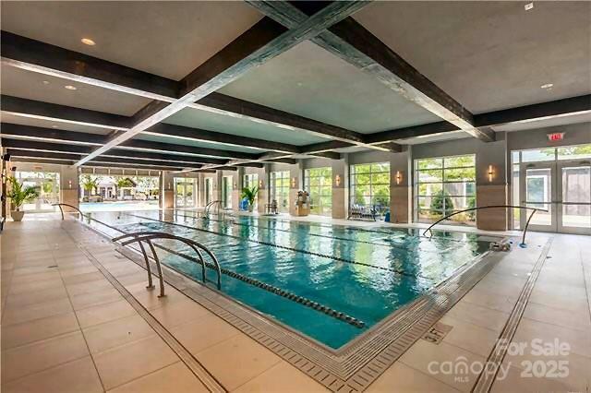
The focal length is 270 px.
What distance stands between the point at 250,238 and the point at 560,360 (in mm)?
6454

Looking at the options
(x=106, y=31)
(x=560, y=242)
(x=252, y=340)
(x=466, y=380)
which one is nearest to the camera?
(x=466, y=380)

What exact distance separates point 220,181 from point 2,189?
1150 centimetres

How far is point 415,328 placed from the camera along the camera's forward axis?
7.59 feet

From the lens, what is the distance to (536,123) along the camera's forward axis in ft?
23.5

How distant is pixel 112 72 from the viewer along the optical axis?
12.4 ft

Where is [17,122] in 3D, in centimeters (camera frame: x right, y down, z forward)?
(-717, -192, 703)

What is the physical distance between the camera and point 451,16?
9.25ft

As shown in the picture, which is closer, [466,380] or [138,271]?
[466,380]

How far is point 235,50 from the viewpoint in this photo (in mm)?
3207

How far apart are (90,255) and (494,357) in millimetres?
6001

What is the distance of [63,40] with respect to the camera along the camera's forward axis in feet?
10.5

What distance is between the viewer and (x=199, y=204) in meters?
22.8

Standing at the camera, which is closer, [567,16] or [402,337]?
[402,337]

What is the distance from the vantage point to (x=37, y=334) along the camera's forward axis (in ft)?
7.13

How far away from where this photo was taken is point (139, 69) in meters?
4.00

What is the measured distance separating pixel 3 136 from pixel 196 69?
781 centimetres

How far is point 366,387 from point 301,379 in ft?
1.24

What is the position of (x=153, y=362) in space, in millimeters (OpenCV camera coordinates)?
(-938, 1097, 1806)

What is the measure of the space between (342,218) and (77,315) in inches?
426

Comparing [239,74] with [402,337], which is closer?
[402,337]

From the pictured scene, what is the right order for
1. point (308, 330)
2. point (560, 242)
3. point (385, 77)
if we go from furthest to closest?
point (560, 242)
point (385, 77)
point (308, 330)

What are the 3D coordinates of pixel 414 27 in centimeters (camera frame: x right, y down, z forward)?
(131, -186, 300)
